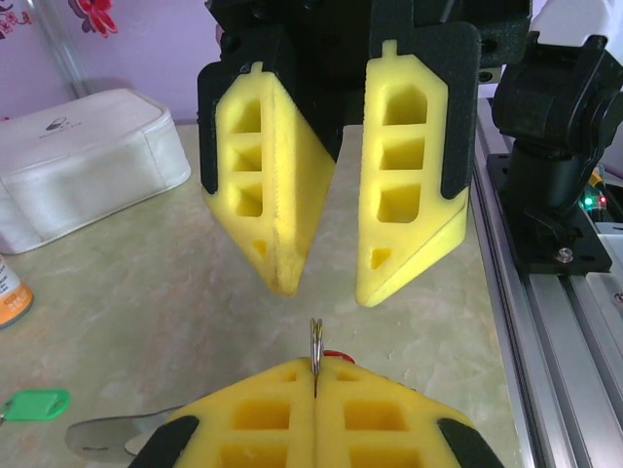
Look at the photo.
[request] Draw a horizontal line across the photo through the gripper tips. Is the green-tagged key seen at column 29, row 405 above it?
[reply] No.
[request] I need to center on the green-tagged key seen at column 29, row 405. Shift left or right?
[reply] Left.
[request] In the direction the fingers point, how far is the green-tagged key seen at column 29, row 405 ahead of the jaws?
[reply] About 4.2 in.
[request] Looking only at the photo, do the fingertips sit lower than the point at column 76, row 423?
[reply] No.
